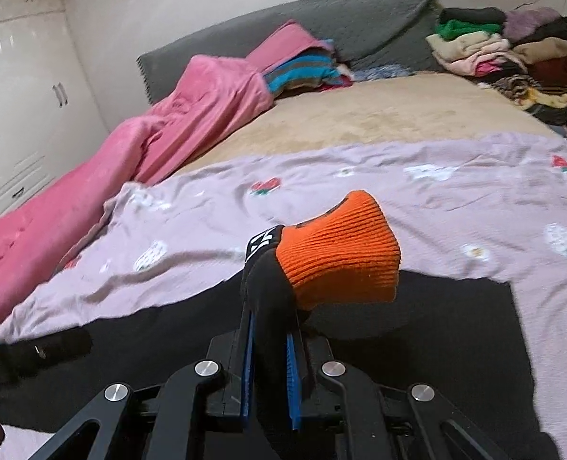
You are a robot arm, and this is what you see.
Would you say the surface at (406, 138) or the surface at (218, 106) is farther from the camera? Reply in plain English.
The farther one is the surface at (218, 106).
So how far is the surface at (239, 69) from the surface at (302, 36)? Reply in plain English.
0.45 m
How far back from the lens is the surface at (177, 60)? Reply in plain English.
It's 1.77 m away.
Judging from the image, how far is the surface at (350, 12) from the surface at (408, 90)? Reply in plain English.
Looks like 0.88 m.
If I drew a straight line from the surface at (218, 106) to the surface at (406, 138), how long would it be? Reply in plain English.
That's roughly 0.72 m.
